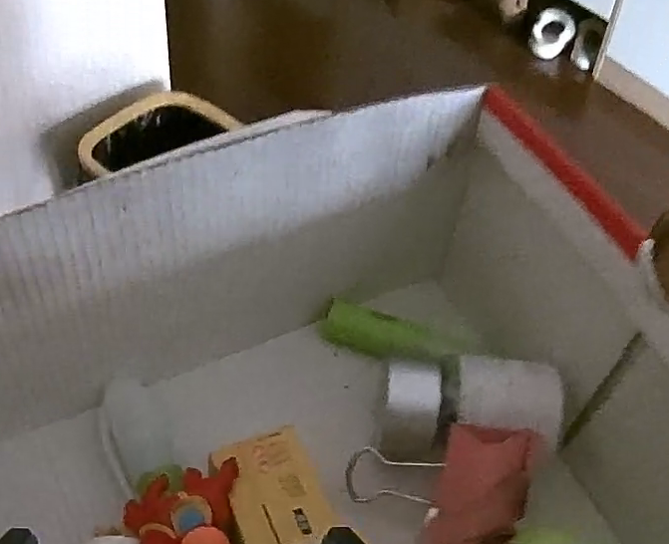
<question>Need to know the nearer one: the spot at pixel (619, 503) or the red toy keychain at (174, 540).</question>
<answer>The red toy keychain at (174, 540)</answer>
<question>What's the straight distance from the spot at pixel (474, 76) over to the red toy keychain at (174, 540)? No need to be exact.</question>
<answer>Approx. 183 cm</answer>
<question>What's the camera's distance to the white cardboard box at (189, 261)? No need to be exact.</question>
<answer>Approx. 25 cm</answer>
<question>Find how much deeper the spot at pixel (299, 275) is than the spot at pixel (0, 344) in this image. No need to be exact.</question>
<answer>Approx. 7 cm</answer>
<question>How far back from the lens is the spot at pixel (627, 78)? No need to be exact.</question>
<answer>Approx. 187 cm</answer>
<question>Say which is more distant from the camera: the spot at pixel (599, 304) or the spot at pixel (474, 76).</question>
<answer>The spot at pixel (474, 76)</answer>
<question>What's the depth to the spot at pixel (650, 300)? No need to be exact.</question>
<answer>Approx. 23 cm</answer>
